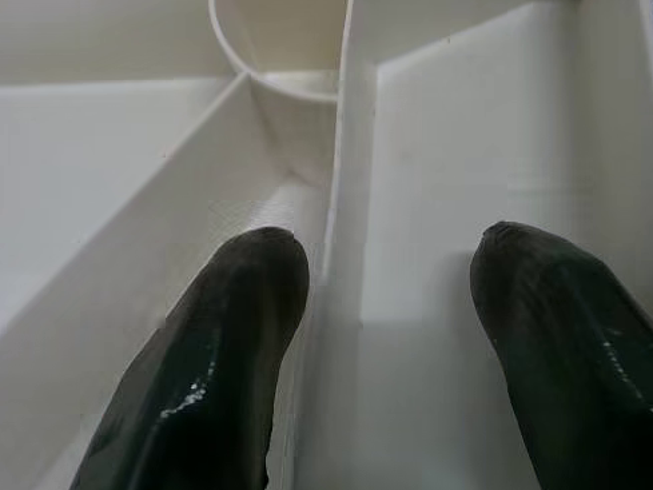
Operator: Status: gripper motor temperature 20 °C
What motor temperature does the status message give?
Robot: 20 °C
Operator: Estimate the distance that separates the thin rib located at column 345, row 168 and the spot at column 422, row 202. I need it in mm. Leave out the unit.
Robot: 20
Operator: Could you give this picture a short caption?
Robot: Gripper fingers over a white divided tray
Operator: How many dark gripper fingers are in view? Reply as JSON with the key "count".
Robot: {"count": 2}
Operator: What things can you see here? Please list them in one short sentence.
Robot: I can see two dark gripper fingers above a white divided tray with a round section at the top.
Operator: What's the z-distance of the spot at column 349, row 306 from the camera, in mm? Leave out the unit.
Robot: 108
